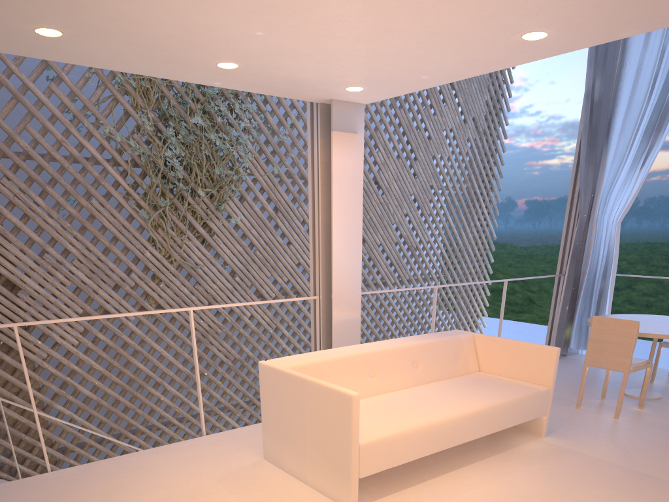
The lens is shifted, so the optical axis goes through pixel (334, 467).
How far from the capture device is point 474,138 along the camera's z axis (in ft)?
16.0

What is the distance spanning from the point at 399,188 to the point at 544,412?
3191 millimetres

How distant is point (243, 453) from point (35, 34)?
1.24 metres

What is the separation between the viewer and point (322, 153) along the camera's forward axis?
203 centimetres

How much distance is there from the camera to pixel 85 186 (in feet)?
9.29

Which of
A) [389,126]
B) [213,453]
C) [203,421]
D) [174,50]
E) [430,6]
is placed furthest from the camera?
[389,126]

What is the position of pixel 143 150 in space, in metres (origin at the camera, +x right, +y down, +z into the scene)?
(-1.02, -1.70, 2.88)

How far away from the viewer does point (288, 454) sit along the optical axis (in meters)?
1.76

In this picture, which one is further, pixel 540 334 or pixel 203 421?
pixel 540 334

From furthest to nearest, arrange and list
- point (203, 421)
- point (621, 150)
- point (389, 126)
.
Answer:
point (389, 126) → point (621, 150) → point (203, 421)

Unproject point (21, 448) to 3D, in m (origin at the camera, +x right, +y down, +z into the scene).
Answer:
(-1.77, -0.11, 3.04)

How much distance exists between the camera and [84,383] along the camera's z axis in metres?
3.18

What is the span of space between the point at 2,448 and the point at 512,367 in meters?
2.69

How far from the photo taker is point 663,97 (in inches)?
105

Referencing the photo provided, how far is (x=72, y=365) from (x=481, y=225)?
4286 mm

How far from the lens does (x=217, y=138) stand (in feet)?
10.2

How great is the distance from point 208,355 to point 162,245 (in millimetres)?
1962

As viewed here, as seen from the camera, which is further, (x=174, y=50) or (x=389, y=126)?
(x=389, y=126)

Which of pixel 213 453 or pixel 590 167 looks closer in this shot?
pixel 213 453

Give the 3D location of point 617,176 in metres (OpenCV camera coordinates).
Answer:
(1.55, -1.59, 2.94)

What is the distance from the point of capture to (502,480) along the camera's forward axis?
1.74 metres

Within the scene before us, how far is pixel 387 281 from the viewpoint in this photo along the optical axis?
15.2ft

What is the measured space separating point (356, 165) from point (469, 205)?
11.7ft
